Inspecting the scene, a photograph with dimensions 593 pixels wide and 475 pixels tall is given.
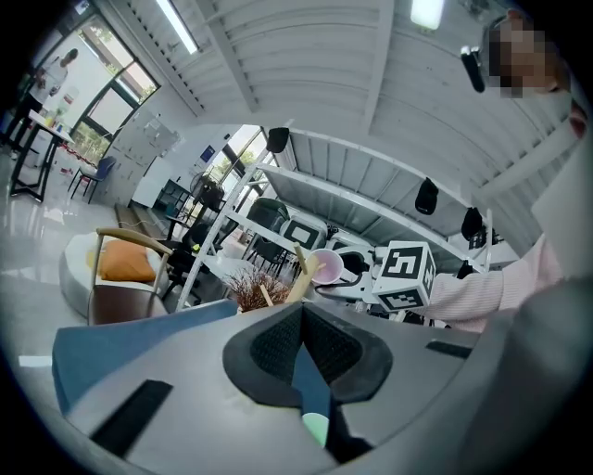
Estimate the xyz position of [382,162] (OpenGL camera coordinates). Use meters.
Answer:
(0.606, 0.537, -0.880)

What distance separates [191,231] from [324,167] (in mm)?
1628

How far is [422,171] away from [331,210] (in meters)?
1.41

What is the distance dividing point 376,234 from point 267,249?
1584 millimetres

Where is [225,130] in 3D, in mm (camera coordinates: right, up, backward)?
(-2164, 3048, -3206)

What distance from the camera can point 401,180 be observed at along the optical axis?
0.91 metres

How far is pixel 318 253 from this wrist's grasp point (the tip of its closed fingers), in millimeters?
169

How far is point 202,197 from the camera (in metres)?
3.17

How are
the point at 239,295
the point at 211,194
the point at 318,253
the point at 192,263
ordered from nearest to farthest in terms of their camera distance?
1. the point at 318,253
2. the point at 239,295
3. the point at 192,263
4. the point at 211,194

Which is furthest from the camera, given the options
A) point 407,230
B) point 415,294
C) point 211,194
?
point 211,194

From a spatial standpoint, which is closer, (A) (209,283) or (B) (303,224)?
(B) (303,224)

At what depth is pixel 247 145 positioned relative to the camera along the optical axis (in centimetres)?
444.3

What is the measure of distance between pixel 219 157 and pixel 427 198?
502.6cm

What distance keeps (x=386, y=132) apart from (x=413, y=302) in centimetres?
216.3

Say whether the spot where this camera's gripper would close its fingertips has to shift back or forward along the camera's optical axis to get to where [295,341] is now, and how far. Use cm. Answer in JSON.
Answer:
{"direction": "back", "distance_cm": 1.9}

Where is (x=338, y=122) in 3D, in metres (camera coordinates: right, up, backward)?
(0.523, 1.533, -1.568)

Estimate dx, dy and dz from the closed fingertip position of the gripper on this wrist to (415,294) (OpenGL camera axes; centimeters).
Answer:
(13.2, -1.9, -2.4)

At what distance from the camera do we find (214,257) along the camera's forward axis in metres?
0.94

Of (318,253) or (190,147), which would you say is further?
(190,147)

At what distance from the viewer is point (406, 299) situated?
0.478ft

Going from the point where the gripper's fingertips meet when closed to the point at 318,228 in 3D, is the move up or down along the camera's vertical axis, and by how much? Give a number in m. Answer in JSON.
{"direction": "up", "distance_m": 0.098}

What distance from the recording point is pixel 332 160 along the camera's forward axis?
1.15 meters

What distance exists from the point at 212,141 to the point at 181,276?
3.76 metres

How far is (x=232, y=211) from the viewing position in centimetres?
88.9

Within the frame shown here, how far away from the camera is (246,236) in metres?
5.62

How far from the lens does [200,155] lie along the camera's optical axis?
9.673ft

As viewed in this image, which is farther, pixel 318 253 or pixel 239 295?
pixel 239 295
